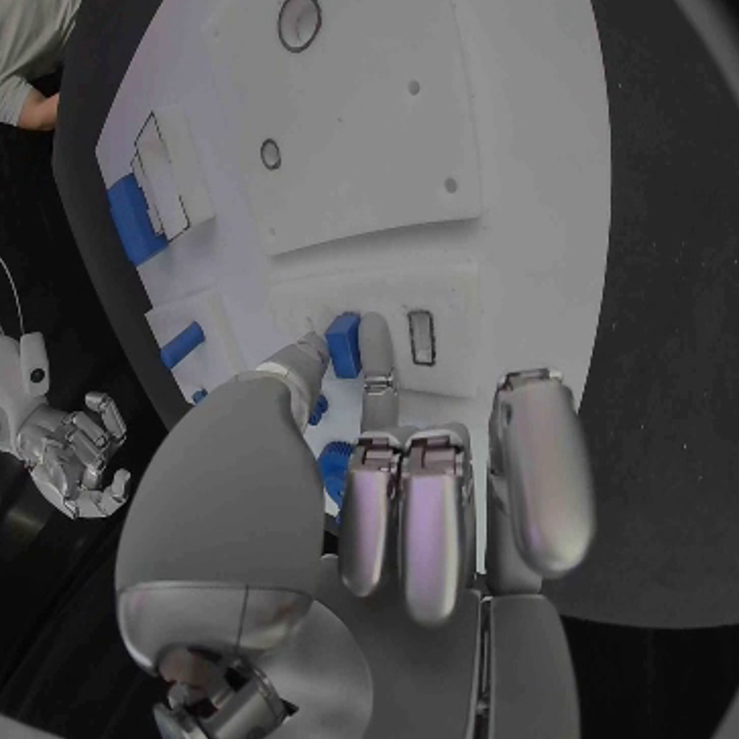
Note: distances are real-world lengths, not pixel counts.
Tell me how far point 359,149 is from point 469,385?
90 mm

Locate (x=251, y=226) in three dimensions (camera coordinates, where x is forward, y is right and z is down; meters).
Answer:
(0.135, -0.061, -0.062)

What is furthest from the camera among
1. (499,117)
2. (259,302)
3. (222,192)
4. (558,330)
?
(259,302)

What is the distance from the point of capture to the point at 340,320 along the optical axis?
131 millimetres

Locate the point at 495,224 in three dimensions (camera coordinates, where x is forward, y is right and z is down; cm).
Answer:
(9.6, 4.8, -4.4)

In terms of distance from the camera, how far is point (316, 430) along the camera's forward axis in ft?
0.63

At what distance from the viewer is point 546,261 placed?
93mm

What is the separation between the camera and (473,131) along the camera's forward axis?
3.16 inches

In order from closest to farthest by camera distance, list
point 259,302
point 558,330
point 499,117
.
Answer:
point 499,117 < point 558,330 < point 259,302

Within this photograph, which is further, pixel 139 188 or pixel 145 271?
pixel 145 271

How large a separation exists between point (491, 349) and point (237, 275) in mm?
142

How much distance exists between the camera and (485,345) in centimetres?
11.6

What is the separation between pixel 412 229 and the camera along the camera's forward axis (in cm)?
10.8

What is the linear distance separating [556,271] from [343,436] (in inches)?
5.64

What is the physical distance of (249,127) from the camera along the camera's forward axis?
10.4 centimetres

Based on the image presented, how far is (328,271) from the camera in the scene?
0.435ft

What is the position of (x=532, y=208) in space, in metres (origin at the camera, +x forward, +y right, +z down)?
(0.088, 0.060, -0.047)

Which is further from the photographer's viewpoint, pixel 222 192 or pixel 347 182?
pixel 222 192

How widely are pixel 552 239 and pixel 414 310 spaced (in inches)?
2.38

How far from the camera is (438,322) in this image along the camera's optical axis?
0.380 feet

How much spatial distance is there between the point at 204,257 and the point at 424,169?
141 mm

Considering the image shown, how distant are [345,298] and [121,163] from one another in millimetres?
195

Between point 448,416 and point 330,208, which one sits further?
point 448,416
